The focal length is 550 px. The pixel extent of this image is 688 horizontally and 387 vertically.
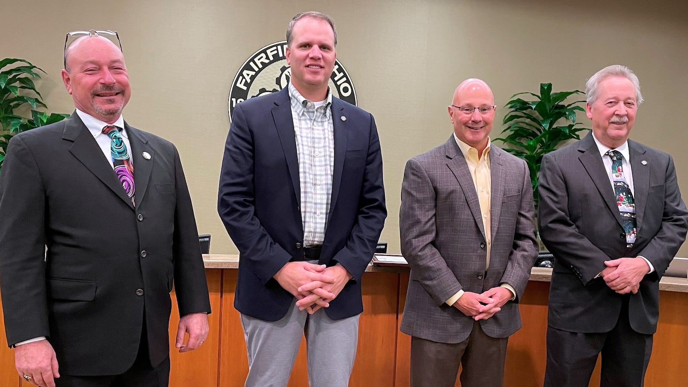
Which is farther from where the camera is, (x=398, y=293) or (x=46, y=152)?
(x=398, y=293)

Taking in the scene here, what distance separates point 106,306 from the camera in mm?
1564

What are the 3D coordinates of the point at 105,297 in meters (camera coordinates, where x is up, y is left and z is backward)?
(-0.30, 0.68, -1.56)

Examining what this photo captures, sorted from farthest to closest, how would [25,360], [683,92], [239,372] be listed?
[683,92]
[239,372]
[25,360]

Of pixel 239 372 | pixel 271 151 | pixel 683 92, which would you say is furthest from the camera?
pixel 683 92

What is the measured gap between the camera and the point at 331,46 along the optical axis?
201cm

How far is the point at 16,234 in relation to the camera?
4.85 ft

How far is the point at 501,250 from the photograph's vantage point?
7.27 ft

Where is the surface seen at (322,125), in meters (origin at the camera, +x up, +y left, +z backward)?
(0.25, 0.08, -2.04)

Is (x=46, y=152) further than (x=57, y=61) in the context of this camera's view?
No

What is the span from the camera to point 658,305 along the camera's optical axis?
2.39 metres

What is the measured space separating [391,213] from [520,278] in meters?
2.68

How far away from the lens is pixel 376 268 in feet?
8.50

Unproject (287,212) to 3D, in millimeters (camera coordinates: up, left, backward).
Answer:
(-66, 199, -1936)

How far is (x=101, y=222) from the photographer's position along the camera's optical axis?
1.57 m

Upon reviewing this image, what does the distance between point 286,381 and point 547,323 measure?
1393 mm

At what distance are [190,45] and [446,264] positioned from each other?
10.5 feet

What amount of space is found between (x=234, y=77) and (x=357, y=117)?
2.72 meters

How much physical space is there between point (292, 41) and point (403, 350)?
158cm

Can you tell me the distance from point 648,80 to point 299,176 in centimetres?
451

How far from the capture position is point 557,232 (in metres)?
2.34

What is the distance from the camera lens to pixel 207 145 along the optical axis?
456cm

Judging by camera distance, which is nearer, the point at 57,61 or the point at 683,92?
the point at 57,61
